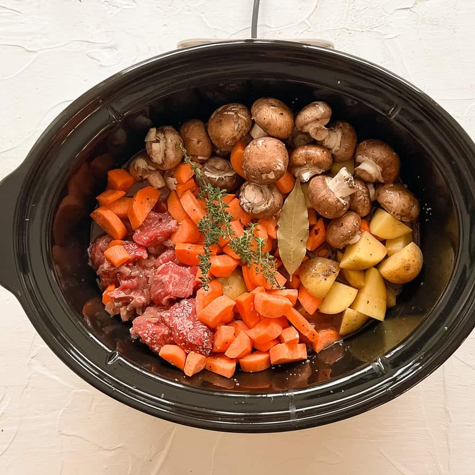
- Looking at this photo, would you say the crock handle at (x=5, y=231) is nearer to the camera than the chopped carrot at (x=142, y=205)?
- yep
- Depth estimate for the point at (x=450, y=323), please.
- 48.7cm
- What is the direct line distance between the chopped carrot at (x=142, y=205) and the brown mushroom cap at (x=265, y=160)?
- 11.6cm
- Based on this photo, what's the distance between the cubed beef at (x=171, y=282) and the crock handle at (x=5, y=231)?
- 13.6cm
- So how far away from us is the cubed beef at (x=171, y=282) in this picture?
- 54.1cm
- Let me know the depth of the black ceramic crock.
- 51.6cm
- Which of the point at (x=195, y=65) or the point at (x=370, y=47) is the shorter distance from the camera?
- the point at (x=195, y=65)
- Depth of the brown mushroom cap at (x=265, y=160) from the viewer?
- 51.6cm
